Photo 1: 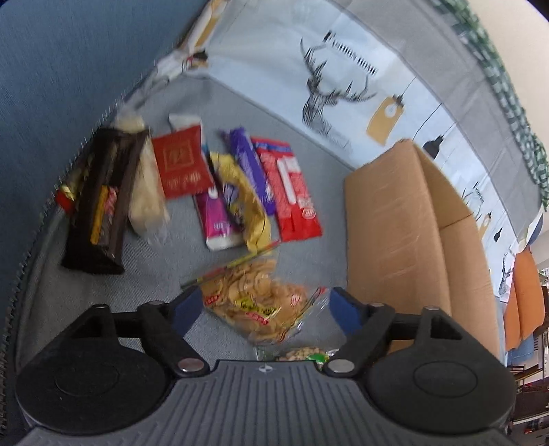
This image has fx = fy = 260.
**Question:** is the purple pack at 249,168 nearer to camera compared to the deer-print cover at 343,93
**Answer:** Yep

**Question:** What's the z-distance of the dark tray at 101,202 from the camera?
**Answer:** Around 0.150 meters

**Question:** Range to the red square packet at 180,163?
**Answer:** Around 0.233 meters

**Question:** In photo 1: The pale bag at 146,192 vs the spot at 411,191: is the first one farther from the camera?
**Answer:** Nope

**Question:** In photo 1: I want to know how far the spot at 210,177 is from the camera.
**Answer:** Around 0.238 meters

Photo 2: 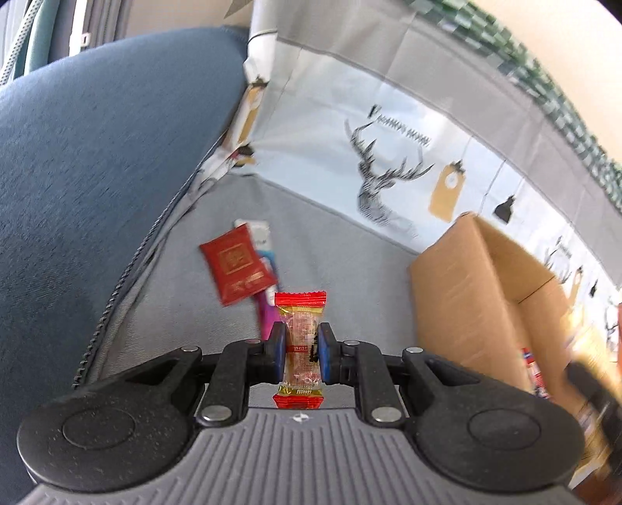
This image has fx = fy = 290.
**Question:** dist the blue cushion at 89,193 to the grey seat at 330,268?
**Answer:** Around 0.280 meters

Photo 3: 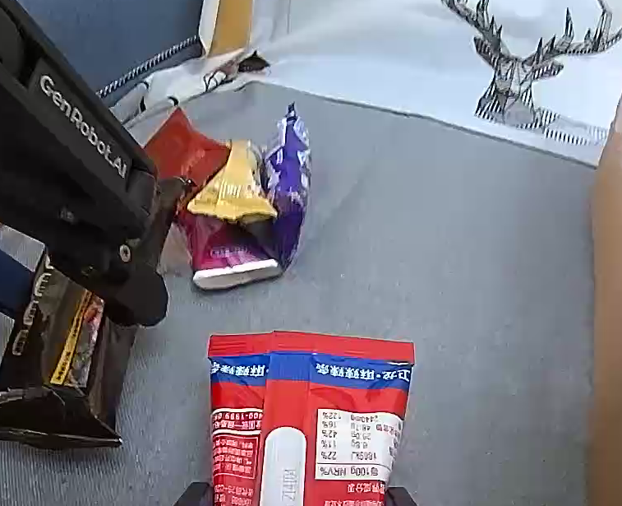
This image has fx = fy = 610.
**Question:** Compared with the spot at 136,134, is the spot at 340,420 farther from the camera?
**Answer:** Nope

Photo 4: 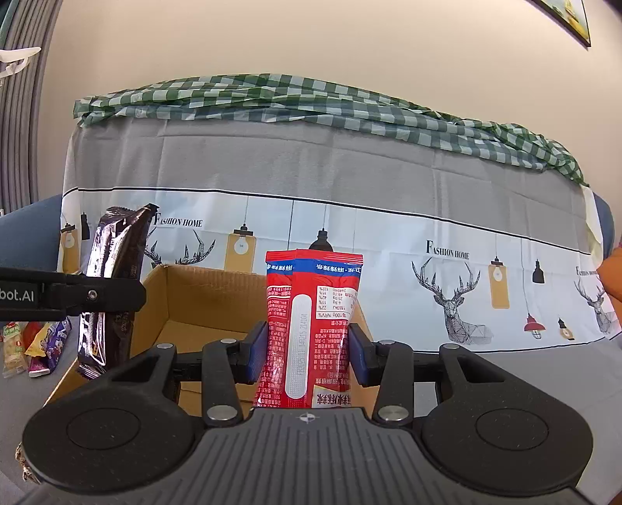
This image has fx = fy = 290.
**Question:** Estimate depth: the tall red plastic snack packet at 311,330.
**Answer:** Around 0.137 meters

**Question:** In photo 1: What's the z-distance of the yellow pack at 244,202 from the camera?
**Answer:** Around 0.238 meters

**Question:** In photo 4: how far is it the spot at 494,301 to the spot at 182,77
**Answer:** Around 1.039 meters

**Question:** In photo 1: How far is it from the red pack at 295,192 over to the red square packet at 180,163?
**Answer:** Around 0.141 meters

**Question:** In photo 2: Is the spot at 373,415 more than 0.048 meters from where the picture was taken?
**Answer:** Yep

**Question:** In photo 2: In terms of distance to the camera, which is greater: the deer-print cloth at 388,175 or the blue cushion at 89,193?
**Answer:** The deer-print cloth

